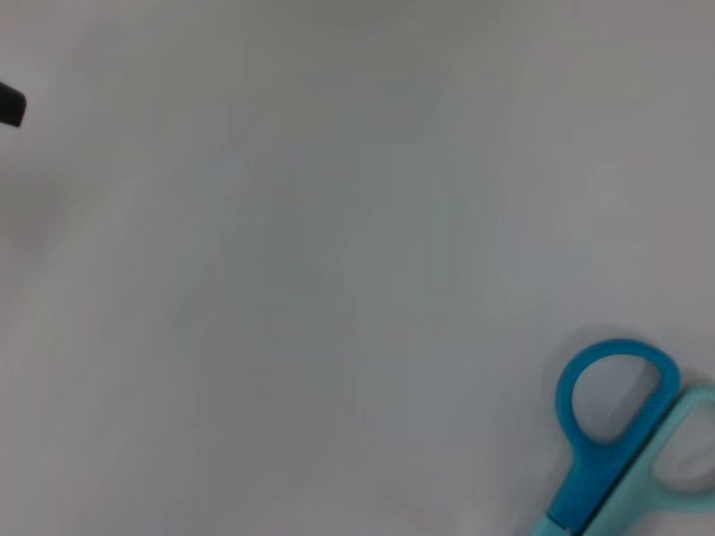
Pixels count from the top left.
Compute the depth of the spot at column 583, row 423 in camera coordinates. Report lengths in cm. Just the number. 19.1
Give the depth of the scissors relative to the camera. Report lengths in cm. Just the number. 18.5
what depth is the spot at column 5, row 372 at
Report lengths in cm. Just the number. 25.1
